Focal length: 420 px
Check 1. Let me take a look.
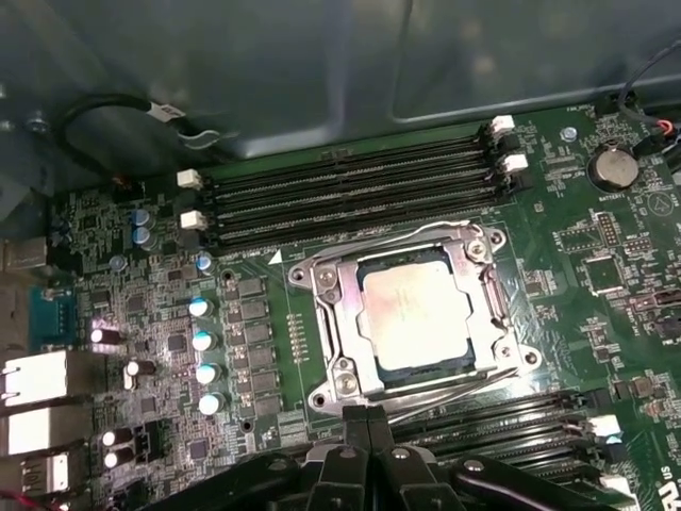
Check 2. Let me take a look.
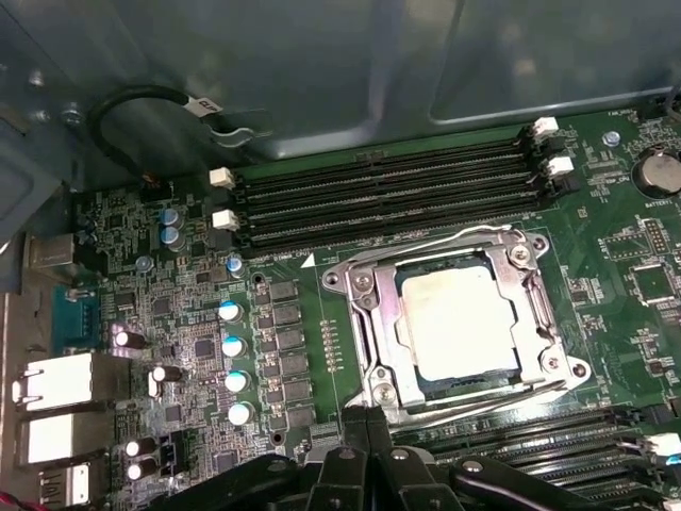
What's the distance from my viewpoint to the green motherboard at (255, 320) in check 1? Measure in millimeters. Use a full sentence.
Judging by eye, the green motherboard at (255, 320) in check 1 is 188 millimetres from the camera.
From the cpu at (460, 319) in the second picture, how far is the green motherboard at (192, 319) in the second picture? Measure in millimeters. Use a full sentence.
A string stretched from the cpu at (460, 319) in the second picture to the green motherboard at (192, 319) in the second picture would measure 113 millimetres.
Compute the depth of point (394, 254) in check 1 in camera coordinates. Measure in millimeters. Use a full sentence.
The depth of point (394, 254) in check 1 is 193 millimetres.
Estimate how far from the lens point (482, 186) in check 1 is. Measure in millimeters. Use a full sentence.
The picture puts point (482, 186) in check 1 at a depth of 201 millimetres.
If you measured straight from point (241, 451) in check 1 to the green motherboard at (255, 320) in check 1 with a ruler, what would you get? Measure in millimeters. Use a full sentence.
As the crow flies, point (241, 451) in check 1 to the green motherboard at (255, 320) in check 1 is 55 millimetres.
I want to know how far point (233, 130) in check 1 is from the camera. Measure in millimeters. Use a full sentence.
From where the picture was taken, point (233, 130) in check 1 is about 193 millimetres away.
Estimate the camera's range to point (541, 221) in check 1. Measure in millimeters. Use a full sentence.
Seen from the camera, point (541, 221) in check 1 lies at a depth of 201 millimetres.
